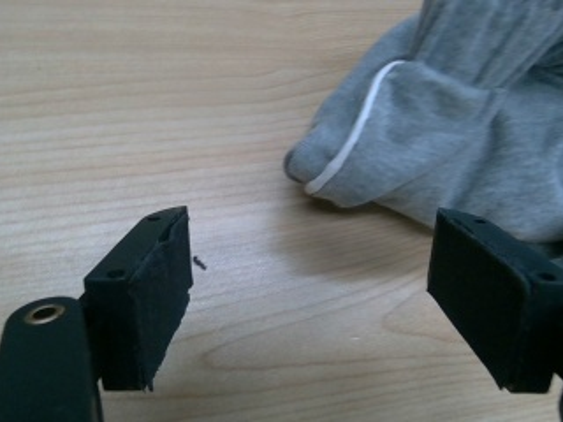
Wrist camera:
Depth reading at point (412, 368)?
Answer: 12.4 centimeters
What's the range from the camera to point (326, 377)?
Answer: 12.0 centimeters
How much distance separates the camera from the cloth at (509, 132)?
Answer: 13.1 centimeters
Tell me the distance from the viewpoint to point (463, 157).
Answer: 12.9 centimeters
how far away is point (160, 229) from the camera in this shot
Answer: 8.3 centimeters
